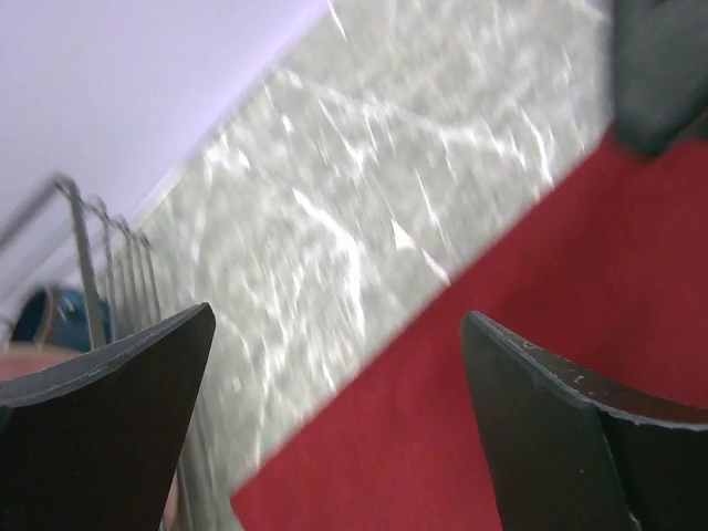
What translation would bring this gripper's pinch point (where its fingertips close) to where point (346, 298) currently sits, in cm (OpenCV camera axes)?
(0.2, 0.5, 17.6)

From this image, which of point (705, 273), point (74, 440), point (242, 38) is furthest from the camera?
point (242, 38)

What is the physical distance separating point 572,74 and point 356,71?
7.63 inches

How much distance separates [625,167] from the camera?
25.3cm

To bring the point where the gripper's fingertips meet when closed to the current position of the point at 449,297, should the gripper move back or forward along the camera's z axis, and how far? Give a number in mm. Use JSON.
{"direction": "forward", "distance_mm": 131}

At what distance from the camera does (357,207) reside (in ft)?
1.149

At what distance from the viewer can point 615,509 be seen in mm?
65

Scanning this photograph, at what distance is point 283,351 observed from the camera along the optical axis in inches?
13.30

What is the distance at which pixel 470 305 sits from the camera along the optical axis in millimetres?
271

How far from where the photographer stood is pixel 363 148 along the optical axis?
0.370 meters

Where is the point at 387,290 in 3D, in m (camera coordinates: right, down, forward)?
(0.025, 0.016, 0.310)

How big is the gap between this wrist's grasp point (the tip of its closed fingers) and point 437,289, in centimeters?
15.5

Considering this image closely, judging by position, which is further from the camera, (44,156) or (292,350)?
(44,156)

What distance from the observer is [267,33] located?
0.474 meters

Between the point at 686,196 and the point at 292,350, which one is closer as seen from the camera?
the point at 686,196

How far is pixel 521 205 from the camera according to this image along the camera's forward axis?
0.924ft

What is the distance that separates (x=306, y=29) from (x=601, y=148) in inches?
13.72

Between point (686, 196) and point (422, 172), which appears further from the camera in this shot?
point (422, 172)

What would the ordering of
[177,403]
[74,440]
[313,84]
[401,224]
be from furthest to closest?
[313,84] → [401,224] → [177,403] → [74,440]

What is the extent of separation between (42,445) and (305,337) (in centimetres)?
26.4

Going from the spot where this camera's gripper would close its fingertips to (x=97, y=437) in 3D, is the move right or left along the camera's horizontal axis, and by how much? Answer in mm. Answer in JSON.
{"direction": "left", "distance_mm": 44}

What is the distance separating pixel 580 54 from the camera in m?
0.298

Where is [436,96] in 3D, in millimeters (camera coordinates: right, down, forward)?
(68, -139, 350)

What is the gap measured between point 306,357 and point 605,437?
274 mm

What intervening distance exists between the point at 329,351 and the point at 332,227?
4.02 inches

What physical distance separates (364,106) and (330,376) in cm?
23.7

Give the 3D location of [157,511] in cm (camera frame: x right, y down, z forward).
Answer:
(-5.1, 6.3, 11.1)
